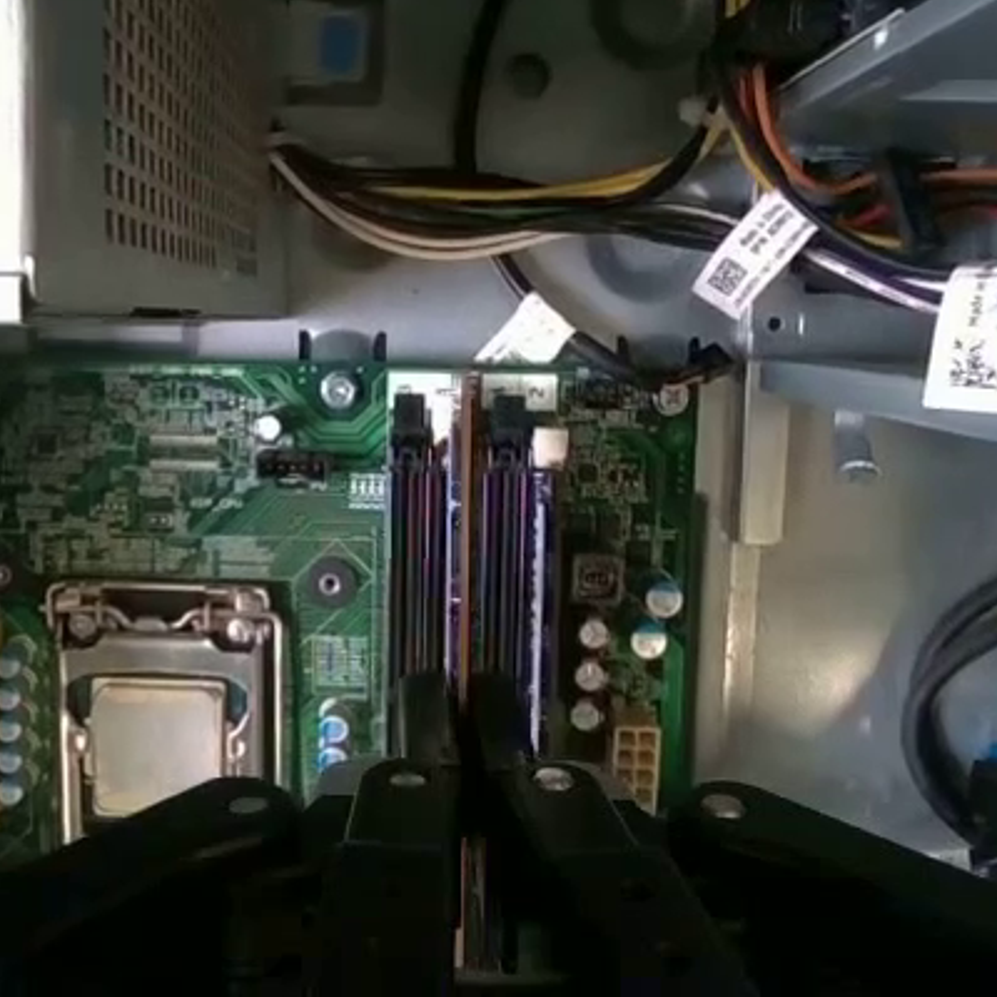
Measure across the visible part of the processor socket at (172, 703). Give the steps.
Physical span: about 4.9 cm
Endpoints: (64, 712), (280, 695)
Span in pixels = sqrt((280 - 64)^2 + (712 - 695)^2) = 217 px
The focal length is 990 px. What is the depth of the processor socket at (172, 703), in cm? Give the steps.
Depth = focal length * physical span / span in pixels = 990 * 4.9 / 217 = 22.4 cm
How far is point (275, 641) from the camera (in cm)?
22.0
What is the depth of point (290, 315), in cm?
22.5
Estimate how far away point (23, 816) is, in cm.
22.6
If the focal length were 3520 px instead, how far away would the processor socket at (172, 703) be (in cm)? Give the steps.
Depth = focal length * physical span / span in pixels = 3520 * 4.9 / 217 = 79.5 cm
